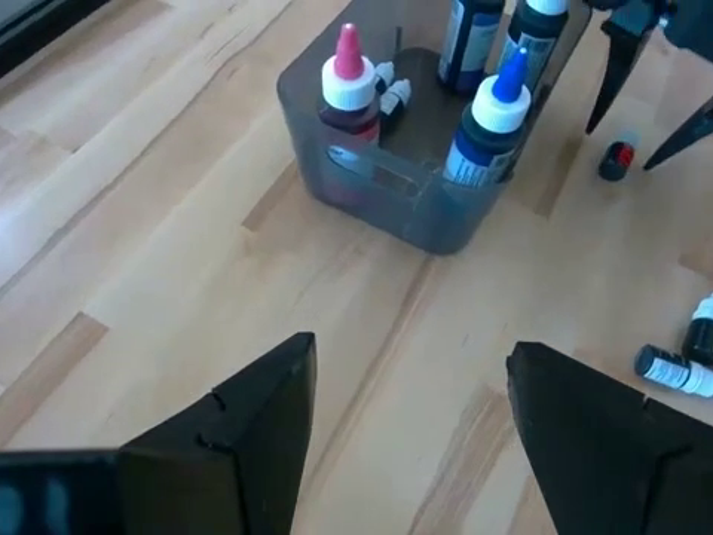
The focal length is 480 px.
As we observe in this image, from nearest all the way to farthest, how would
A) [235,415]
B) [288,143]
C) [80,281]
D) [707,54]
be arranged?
[235,415] < [707,54] < [80,281] < [288,143]

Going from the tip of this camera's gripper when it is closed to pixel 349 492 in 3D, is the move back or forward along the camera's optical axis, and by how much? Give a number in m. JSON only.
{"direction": "forward", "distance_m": 0.143}

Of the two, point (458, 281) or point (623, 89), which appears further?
point (623, 89)

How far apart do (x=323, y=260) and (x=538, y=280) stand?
144 millimetres

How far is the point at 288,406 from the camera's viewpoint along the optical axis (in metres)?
0.08

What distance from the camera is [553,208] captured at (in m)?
0.34

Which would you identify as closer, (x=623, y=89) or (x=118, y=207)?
(x=118, y=207)

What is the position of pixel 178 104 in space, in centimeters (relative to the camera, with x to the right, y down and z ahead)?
(-13.6, -12.5, 37.4)

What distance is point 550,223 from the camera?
33.9 cm

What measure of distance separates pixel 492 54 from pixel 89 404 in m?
0.36

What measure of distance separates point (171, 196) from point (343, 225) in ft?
0.40

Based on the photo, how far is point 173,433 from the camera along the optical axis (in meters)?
0.06

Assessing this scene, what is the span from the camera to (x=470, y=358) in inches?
11.40

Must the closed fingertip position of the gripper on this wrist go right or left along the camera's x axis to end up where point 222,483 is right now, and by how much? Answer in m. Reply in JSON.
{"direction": "left", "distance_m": 0.029}

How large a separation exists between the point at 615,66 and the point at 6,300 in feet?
1.38

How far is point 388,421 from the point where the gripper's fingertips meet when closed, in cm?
17.5

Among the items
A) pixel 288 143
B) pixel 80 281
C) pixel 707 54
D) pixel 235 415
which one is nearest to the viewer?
pixel 235 415

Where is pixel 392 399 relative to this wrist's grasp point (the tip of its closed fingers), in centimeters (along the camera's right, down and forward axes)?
(0.7, 5.6, 16.7)

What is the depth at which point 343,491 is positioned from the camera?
253 millimetres

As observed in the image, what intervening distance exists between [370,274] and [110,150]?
0.685ft

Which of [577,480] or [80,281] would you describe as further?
[80,281]

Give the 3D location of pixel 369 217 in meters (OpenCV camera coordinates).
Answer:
(0.009, -0.033, 0.323)

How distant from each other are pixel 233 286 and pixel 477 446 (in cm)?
17.4

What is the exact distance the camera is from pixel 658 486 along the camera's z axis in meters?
0.06

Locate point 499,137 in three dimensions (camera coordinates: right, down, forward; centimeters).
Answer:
(7.6, -6.9, 25.3)

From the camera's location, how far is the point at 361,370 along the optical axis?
283 millimetres

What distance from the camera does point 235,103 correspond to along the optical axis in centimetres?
37.8
